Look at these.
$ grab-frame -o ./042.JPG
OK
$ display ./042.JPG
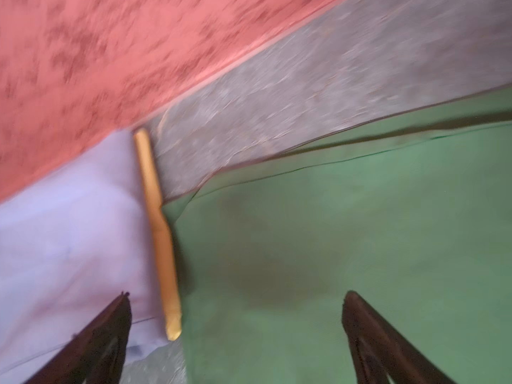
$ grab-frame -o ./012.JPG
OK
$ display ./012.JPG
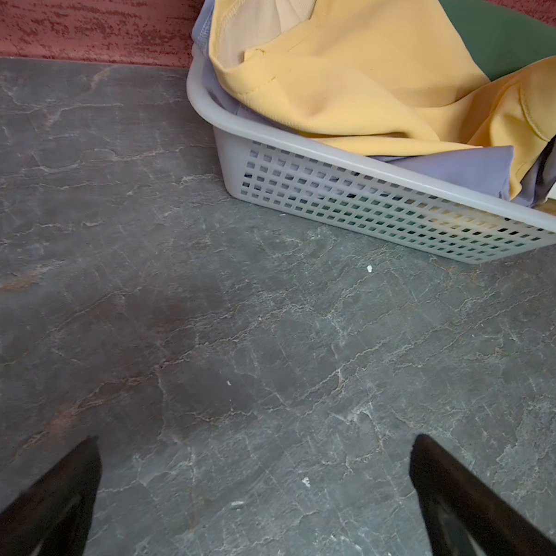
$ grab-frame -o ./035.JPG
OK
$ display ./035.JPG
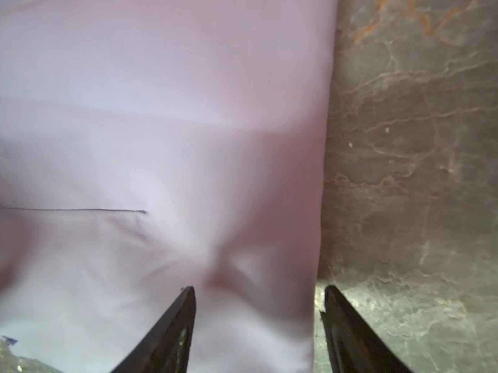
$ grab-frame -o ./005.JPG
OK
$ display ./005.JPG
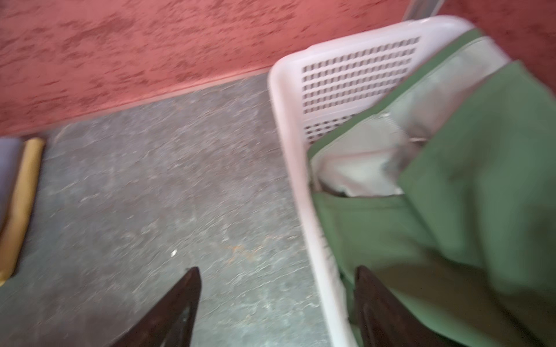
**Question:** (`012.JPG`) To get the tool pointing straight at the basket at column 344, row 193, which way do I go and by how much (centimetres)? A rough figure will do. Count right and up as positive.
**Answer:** [+7, +3]

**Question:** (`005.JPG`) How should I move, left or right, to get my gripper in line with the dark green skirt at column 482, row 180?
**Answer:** right

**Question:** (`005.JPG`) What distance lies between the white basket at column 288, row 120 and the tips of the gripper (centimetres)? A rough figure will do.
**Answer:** 17

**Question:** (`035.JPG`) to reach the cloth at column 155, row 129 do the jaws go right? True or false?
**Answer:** false

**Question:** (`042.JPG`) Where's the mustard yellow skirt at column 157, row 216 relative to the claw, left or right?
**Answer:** left

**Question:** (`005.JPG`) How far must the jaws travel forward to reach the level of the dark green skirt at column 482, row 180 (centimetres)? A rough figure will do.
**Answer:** 11

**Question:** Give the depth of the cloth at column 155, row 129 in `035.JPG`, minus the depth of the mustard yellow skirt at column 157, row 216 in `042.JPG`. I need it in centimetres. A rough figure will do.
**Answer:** -17

